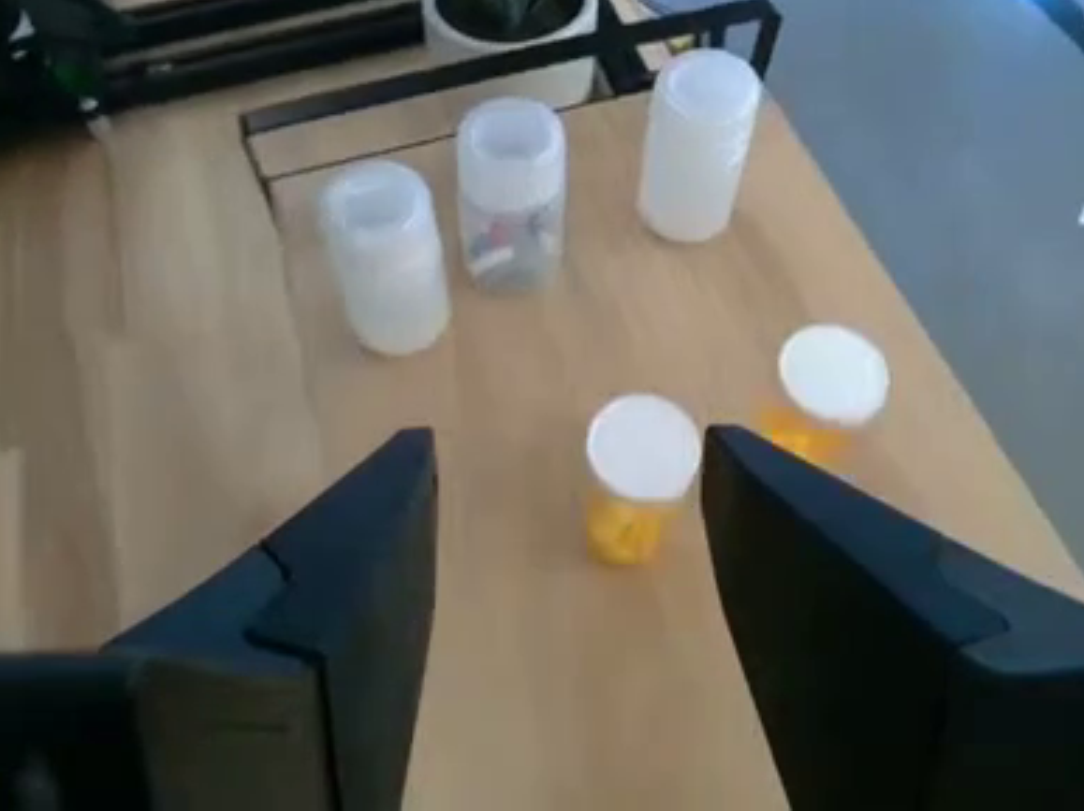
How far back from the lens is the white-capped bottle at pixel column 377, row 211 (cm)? about 25.9 cm
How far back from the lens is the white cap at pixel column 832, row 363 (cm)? about 22.2 cm
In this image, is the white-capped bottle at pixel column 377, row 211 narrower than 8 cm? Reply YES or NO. YES
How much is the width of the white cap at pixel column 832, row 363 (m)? about 0.027 m
